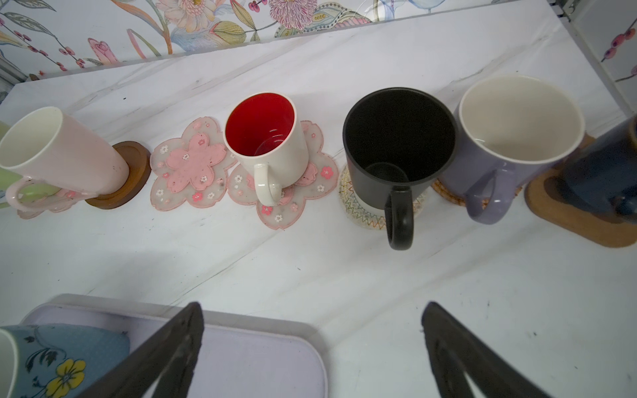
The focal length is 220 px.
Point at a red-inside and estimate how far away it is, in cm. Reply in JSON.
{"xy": [259, 123], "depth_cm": 27.7}
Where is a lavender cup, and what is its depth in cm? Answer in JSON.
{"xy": [521, 123], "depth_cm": 22.0}
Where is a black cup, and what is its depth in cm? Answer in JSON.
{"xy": [399, 129], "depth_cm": 22.4}
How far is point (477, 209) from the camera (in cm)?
19.3
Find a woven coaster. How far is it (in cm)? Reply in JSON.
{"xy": [191, 161], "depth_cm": 34.4}
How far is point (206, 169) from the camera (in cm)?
33.2
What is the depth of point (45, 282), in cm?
30.4
